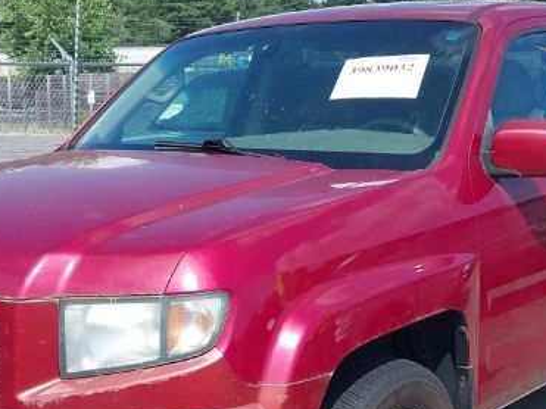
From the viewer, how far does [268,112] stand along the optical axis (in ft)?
12.9

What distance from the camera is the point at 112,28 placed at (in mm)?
44008

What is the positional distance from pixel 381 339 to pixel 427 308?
180mm

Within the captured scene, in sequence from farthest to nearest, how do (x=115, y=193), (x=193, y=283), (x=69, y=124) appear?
(x=69, y=124), (x=115, y=193), (x=193, y=283)

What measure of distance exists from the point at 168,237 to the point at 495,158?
130 cm

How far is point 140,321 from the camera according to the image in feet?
8.44

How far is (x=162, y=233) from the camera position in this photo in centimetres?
270

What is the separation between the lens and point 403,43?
389cm

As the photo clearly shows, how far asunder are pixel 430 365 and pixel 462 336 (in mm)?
154

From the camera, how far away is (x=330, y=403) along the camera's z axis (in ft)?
9.54

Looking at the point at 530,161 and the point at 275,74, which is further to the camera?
the point at 275,74

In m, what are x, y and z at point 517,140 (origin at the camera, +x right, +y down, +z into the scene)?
(0.78, -0.20, 3.38)

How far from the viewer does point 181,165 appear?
3458mm

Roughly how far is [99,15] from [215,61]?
35281 millimetres

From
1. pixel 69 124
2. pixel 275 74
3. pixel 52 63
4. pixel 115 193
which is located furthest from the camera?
pixel 69 124

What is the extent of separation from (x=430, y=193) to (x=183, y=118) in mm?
1278

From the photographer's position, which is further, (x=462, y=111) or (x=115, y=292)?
(x=462, y=111)

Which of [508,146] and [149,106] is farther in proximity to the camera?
[149,106]

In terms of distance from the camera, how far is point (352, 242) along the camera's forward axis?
9.54 feet

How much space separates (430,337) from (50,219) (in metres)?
1.30

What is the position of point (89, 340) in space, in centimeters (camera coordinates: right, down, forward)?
(-46, 34, 259)

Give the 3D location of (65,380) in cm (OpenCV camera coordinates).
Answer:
(-53, 44, 259)

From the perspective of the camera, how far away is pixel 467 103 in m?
3.58
